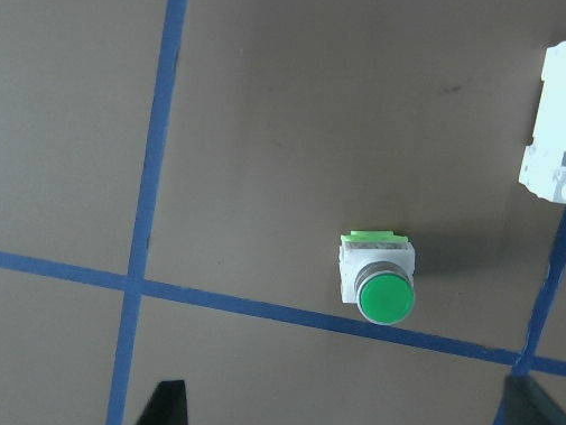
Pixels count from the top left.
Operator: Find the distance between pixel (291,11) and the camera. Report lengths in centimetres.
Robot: 27.3 cm, roughly.
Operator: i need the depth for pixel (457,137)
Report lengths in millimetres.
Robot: The camera is 285 mm from pixel (457,137).
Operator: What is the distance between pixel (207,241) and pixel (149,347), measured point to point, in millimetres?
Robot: Approximately 78 mm.
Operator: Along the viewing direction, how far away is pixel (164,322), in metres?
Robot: Looks like 0.320 m.
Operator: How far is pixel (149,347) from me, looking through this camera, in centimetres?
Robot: Somewhere near 32.5 cm.
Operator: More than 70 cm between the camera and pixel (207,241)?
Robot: no
